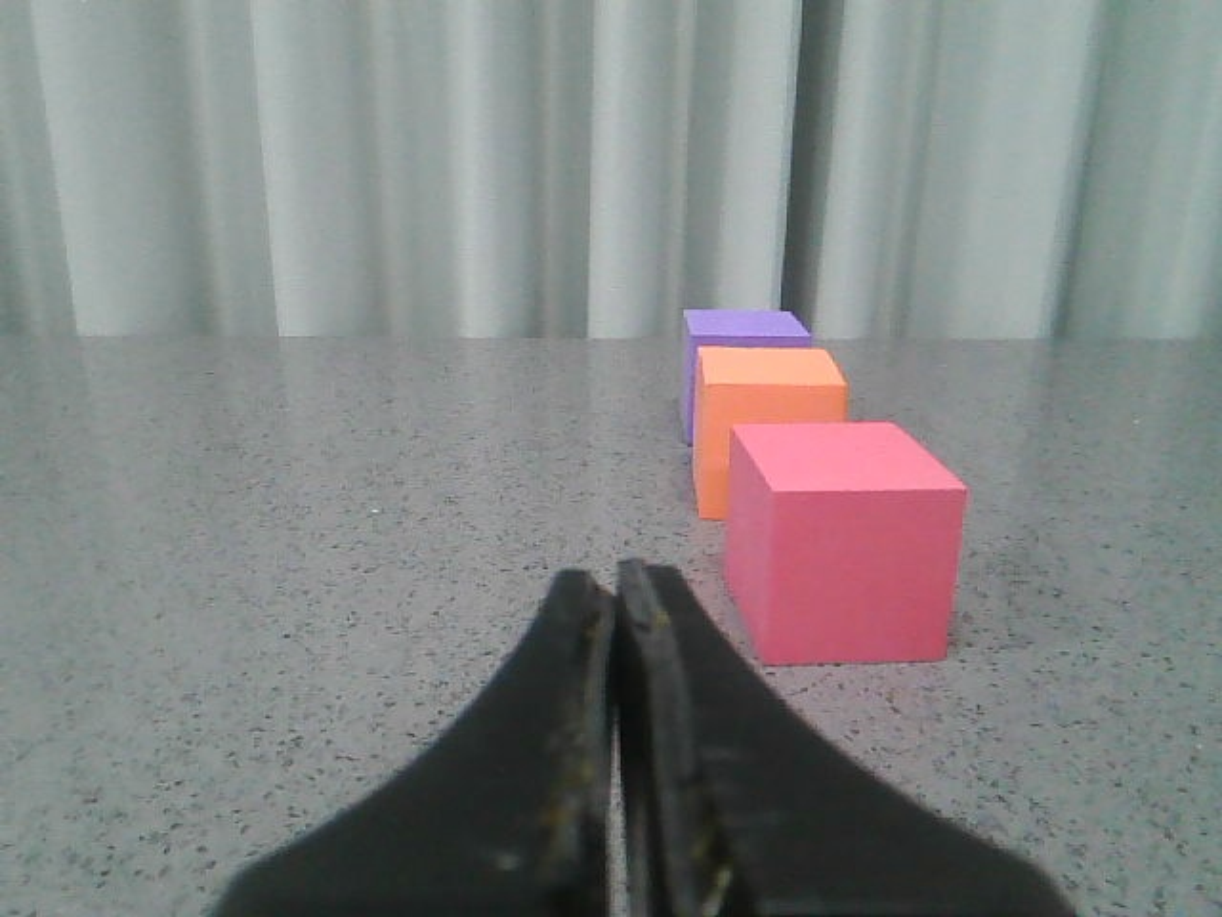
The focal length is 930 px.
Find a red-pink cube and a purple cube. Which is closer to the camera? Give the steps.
Red-pink cube: pixel (846, 514), depth ~ 28.5 cm
Purple cube: pixel (707, 325), depth ~ 49.1 cm
Compare the depths: 28.5 < 49.1
Closer: red-pink cube
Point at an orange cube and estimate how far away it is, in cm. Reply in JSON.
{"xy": [745, 383], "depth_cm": 38.6}
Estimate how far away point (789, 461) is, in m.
0.305
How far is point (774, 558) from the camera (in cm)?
28.9
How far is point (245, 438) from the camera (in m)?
0.493
